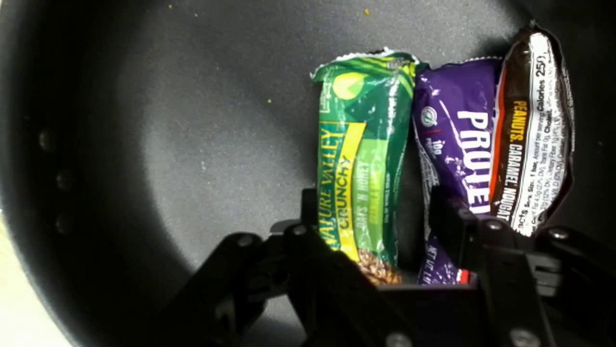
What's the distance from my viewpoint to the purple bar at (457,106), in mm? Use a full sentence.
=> Relative to the camera, the purple bar at (457,106) sits at a depth of 155mm.
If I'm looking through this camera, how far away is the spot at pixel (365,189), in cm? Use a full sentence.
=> From the viewpoint of this photo, the spot at pixel (365,189) is 14.9cm away.
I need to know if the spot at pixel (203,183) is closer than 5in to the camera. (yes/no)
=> no
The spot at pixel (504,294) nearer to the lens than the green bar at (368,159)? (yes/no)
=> yes
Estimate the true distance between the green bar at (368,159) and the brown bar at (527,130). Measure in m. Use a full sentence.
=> The estimated distance from the brown bar at (527,130) to the green bar at (368,159) is 0.074m.
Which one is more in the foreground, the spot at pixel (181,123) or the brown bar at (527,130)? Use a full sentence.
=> From the camera's viewpoint, the closer of the spot at pixel (181,123) and the brown bar at (527,130) is the brown bar at (527,130).
